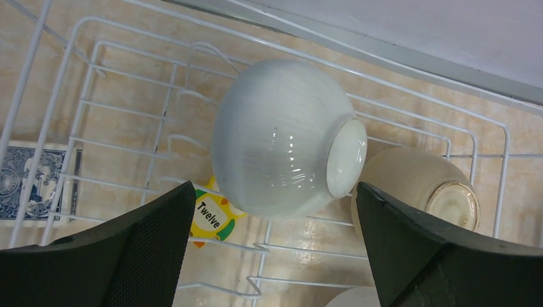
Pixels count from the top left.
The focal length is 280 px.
What's the z-distance of the tipped white bowl at (282, 141) from the camera? (in inches) Number only.
6.2
Report the point-to-point distance between pixel (34, 142) and the tan bowl at (417, 180). (in inches) Number only.
12.2
What is the depth value of the tan bowl at (417, 180)? (in inches) Number only.
9.1
Report the point-to-point distance between pixel (300, 216) and the tipped white bowl at (282, 141). (in inches) Number only.
2.4
Does the camera see pixel (34, 142) at a greater distance than pixel (333, 206)?
No
How distant is pixel (333, 206) from pixel (496, 173)? (in inches) Number only.
9.5
